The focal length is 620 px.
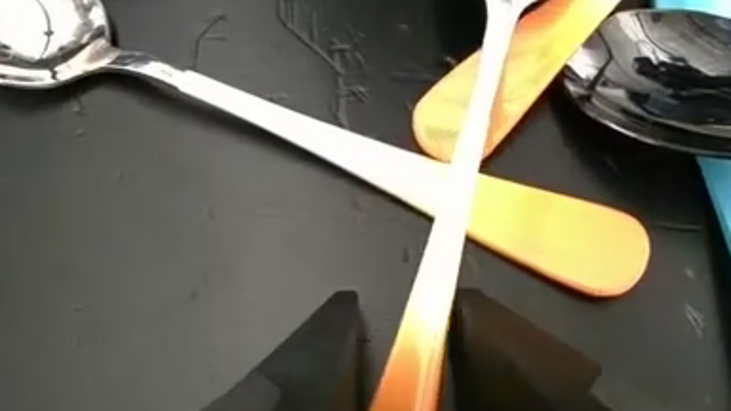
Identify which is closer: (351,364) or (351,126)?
(351,364)

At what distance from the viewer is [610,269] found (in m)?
0.10

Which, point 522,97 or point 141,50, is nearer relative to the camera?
point 522,97

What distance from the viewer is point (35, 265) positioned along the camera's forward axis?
0.11 m

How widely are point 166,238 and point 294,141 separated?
0.094ft

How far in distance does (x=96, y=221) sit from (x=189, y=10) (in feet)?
0.16

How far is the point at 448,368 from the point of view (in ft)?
0.32

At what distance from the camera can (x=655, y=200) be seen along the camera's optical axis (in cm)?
10.1

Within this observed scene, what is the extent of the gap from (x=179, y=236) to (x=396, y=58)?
5.2cm

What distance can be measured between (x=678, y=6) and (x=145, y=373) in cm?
10.9

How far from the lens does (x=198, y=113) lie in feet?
0.38

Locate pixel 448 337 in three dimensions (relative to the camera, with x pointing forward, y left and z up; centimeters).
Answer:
(10.2, -1.4, -2.2)

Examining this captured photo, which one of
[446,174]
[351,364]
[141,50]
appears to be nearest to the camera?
[351,364]

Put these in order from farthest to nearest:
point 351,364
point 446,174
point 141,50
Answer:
point 141,50 > point 446,174 > point 351,364

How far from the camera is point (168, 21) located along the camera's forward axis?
125 millimetres

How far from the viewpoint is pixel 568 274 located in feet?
0.31

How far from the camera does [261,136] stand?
0.12 meters

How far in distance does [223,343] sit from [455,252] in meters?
0.04

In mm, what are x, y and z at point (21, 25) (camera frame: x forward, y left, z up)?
(117, 67, 35)

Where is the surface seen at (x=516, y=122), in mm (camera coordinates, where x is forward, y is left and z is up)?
(105, -26, 14)

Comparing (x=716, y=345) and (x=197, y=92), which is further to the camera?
(x=197, y=92)

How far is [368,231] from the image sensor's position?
0.338ft
